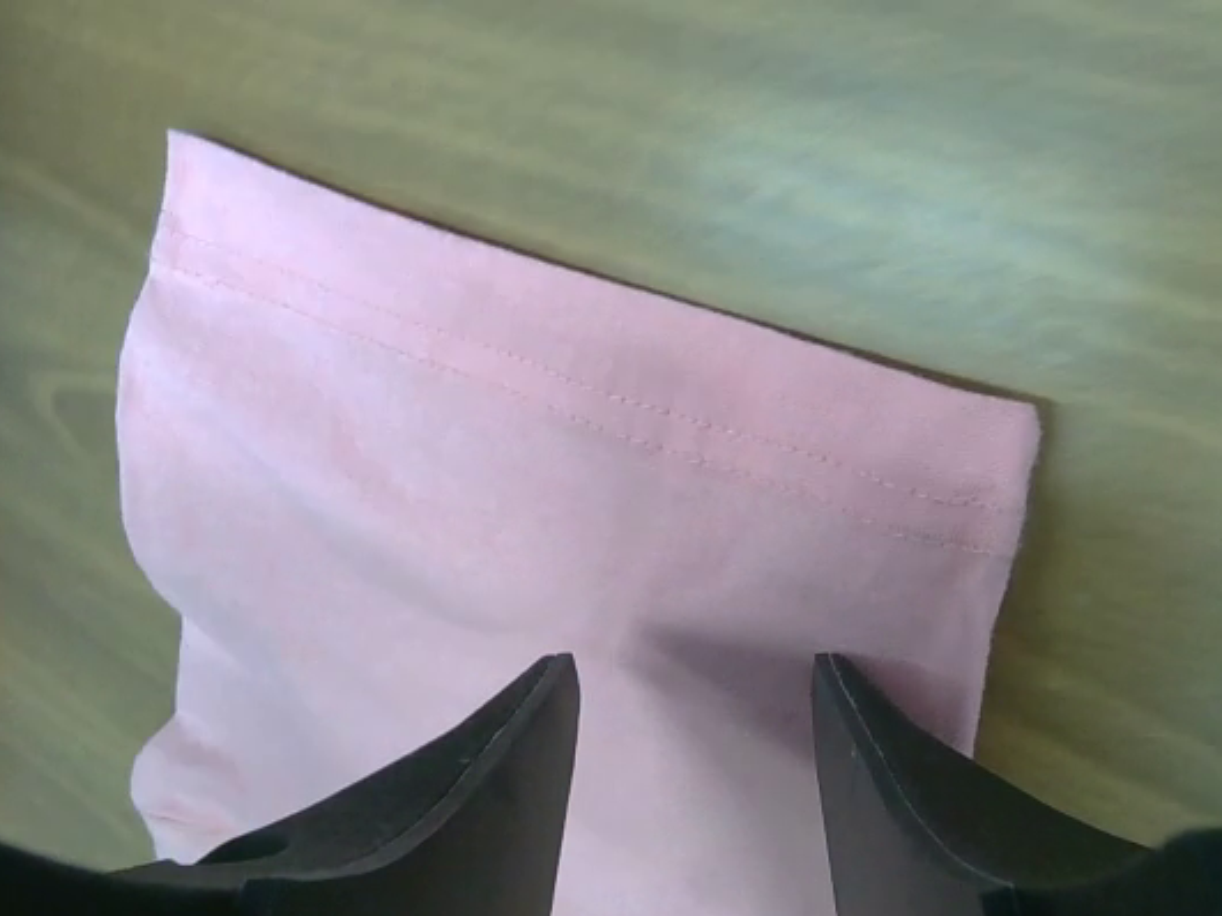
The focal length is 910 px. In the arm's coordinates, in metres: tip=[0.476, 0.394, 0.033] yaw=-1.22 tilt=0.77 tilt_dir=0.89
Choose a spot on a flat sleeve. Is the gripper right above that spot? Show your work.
Flat sleeve: at (562, 461)
Spot straight below the gripper: (723, 655)
Gap right in the picture ≈ -0.030 m
Gap up in the picture ≈ 0.032 m
Picture right, in the arm's axes = (cos(yaw), sin(yaw)) = (cos(-1.22), sin(-1.22)) = (0.344, -0.939)
Picture up, in the arm's axes = (-sin(yaw), cos(yaw)) = (0.939, 0.344)
Move = gap right * picture right + gap up * picture up = -0.030 * (0.344, -0.939) + 0.032 * (0.939, 0.344) = (0.020, 0.039) m
Goal = tip + move = (0.476, 0.394) + (0.020, 0.039) = (0.496, 0.433) m
Length of the move = sqrt(0.020^2 + 0.039^2) = 0.044 m
Lined up (within 0.02 m)? 0.044 >= 0.02, so no
